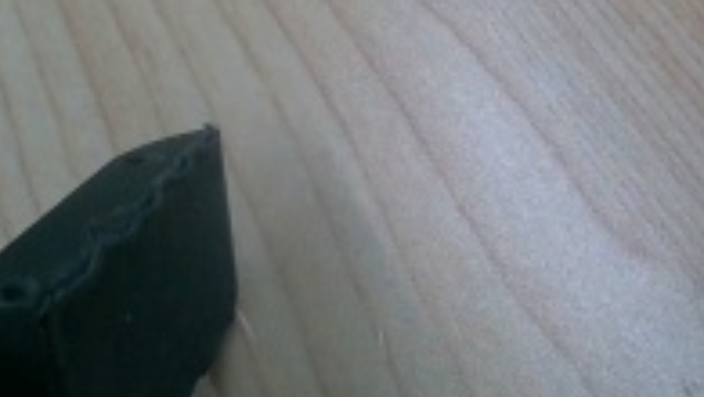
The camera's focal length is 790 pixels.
Question: Depth check: is the surface at (x=438, y=9) in front of the surface at (x=124, y=312) from the camera's point of view? Reply YES or NO.
Answer: NO

Question: What distance separates the surface at (x=438, y=9) from the surface at (x=261, y=214)? Tell me briefly.
Answer: The estimated distance from the surface at (x=261, y=214) to the surface at (x=438, y=9) is 4.1 centimetres.

Question: Between the surface at (x=124, y=312) and the surface at (x=5, y=102), what's the distance? Tell me briefly.
Answer: The straight-line distance between the surface at (x=124, y=312) and the surface at (x=5, y=102) is 6.8 centimetres.

